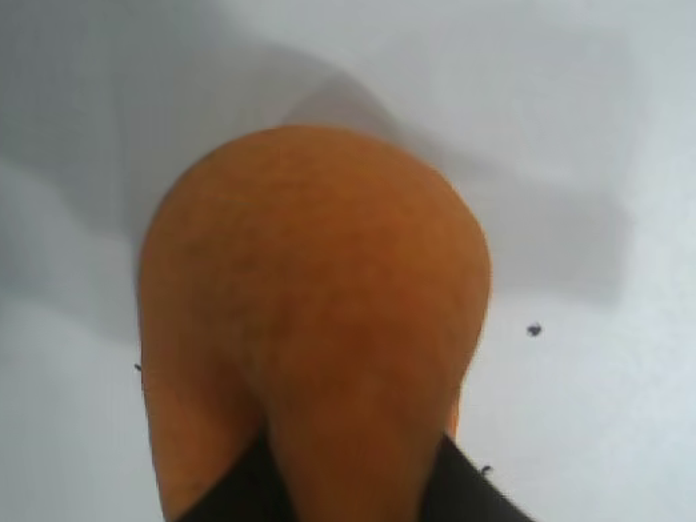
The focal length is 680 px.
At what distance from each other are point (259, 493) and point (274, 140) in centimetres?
7.3

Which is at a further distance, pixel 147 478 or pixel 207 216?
pixel 147 478

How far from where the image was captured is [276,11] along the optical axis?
0.133 metres

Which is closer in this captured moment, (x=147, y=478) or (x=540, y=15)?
(x=540, y=15)

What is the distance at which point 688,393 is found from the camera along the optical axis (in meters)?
0.150

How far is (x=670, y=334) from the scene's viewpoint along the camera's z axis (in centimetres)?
14.6

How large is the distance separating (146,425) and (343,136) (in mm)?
85

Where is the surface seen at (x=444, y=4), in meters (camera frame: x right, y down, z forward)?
(0.018, -0.049, 0.130)

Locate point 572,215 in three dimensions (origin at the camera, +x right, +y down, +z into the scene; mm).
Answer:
(46, -9, 140)

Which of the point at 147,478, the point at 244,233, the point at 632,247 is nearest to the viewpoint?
the point at 244,233

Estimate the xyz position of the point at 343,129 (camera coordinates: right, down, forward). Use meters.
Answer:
(-0.001, -0.026, 0.136)

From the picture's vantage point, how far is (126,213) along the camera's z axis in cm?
14.8

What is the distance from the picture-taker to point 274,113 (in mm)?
138

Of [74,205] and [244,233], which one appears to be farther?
[74,205]

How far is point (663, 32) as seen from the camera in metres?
0.128

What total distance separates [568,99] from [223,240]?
0.072 metres

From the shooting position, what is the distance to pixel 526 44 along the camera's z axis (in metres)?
0.131

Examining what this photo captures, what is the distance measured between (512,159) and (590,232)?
0.073 ft

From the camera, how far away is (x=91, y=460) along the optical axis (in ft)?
0.553

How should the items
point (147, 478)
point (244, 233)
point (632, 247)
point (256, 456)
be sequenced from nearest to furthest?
1. point (256, 456)
2. point (244, 233)
3. point (632, 247)
4. point (147, 478)

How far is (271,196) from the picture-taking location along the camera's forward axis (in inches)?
4.75

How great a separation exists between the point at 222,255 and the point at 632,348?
9.1 cm

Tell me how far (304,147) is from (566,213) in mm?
55
